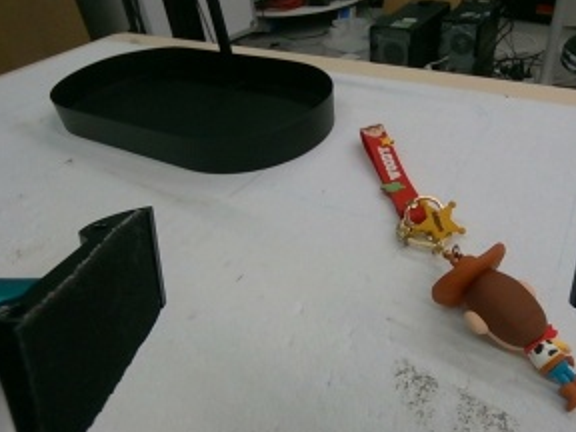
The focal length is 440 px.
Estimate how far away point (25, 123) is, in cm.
43.9
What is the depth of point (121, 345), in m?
0.074
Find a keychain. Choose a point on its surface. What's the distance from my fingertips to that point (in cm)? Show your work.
Where the fingertips would meet: at (353, 231), depth ~ 11.2 cm
Keychain: at (505, 311), depth ~ 18.0 cm
Forward = object depth - fingertip depth = 18.0 - 11.2 = 6.8 cm
Right of the fingertips ~ 6.8 cm
Down from the fingertips ~ 3.7 cm
Distance = sqrt(forward**2 + right**2 + down**2) = sqrt(6.8**2 + 6.8**2 + 3.7**2) = 10.3 cm
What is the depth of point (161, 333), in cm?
21.2
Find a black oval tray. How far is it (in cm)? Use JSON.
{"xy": [215, 111], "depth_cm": 41.1}
